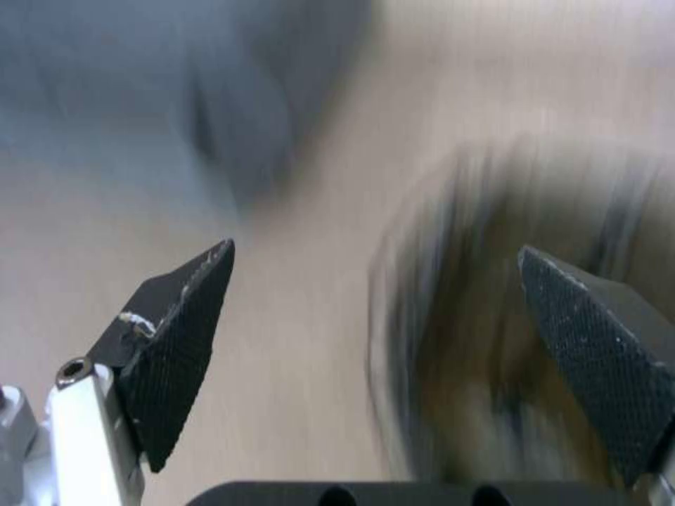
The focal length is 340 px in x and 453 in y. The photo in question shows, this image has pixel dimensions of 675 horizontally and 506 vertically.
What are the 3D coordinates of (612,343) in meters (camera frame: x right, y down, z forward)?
(0.063, 0.015, 0.078)

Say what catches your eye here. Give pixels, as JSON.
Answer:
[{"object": "bin", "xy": [492, 336]}]

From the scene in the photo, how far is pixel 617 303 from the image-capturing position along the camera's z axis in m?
0.082

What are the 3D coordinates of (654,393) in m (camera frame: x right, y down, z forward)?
(0.064, 0.021, 0.069)

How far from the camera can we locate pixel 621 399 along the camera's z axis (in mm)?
76

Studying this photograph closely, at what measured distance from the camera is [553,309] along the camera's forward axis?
97 mm

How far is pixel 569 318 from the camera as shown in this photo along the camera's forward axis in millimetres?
91

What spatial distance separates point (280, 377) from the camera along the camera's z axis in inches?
19.13

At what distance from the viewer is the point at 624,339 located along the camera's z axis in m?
0.075

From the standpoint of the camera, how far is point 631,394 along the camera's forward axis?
0.242 feet

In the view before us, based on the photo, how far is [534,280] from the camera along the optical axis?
10.6 cm
